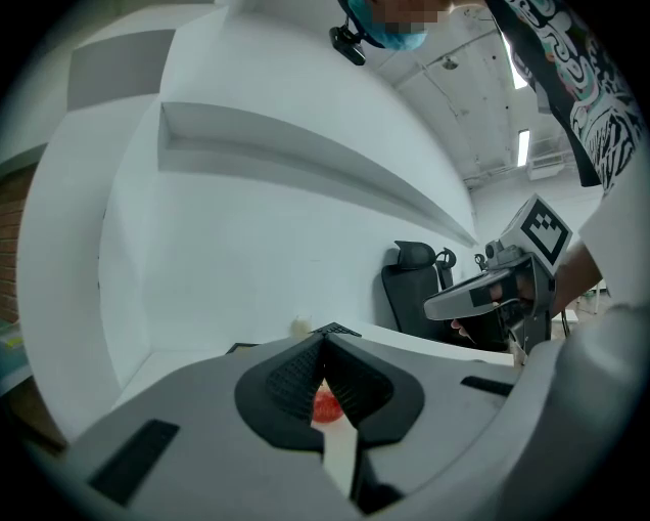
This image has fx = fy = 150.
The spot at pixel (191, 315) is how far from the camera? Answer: About 38 centimetres.
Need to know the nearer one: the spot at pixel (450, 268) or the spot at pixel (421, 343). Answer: The spot at pixel (421, 343).
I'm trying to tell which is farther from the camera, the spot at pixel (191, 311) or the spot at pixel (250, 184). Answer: The spot at pixel (250, 184).
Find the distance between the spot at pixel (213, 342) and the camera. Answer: About 41 centimetres.
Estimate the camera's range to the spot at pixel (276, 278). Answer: About 54 centimetres.
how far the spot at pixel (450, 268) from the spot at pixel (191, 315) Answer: About 174 centimetres.
